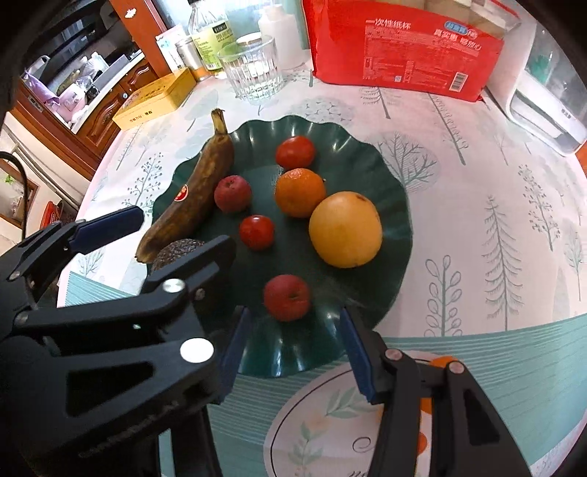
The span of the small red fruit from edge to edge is 3 cm.
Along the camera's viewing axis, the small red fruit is 14 cm out.
